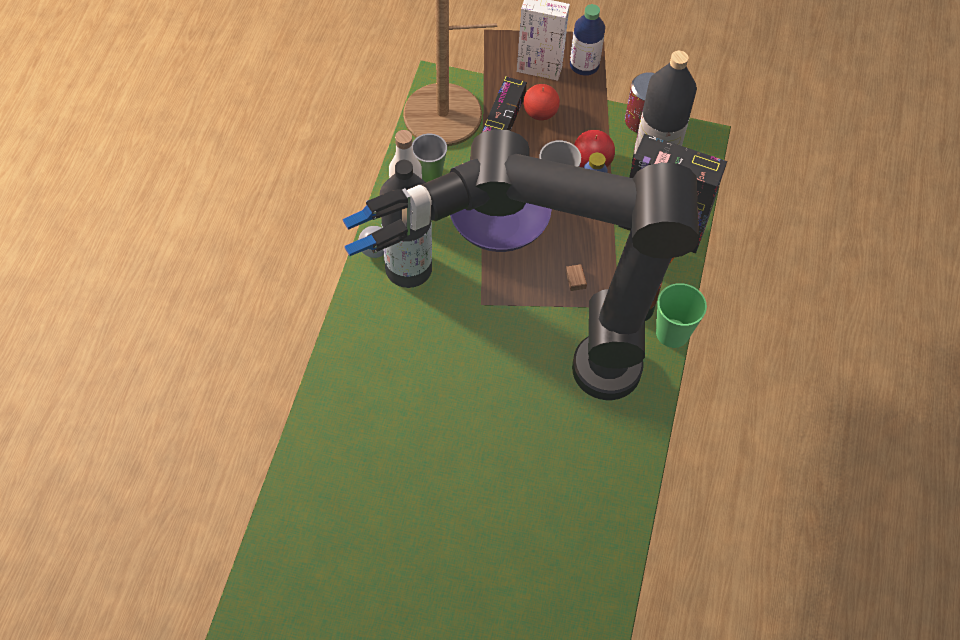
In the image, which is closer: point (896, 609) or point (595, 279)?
point (595, 279)

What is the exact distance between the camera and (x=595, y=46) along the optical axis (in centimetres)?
245.9

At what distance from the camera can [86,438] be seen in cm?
302.7

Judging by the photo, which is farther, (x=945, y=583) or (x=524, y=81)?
(x=945, y=583)

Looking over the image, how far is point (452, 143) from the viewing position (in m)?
2.42

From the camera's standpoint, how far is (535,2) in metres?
2.38

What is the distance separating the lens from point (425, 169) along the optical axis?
2.33m

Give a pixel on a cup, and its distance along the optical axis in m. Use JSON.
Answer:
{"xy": [681, 311], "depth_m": 2.214}

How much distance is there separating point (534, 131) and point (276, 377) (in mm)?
1061

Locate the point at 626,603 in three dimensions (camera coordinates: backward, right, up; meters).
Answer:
(-1.974, 0.237, -0.459)

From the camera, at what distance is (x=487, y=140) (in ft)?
6.33

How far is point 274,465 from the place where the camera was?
2.08m

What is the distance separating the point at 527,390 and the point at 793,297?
4.485ft

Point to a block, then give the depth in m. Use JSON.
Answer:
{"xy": [576, 277], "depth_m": 2.261}

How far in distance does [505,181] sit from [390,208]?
184 mm

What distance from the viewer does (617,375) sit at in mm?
2132

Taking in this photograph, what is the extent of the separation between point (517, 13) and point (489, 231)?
64.98 inches

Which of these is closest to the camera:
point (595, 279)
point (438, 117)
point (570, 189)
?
point (570, 189)

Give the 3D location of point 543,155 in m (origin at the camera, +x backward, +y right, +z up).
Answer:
(-2.331, 0.121, 0.315)
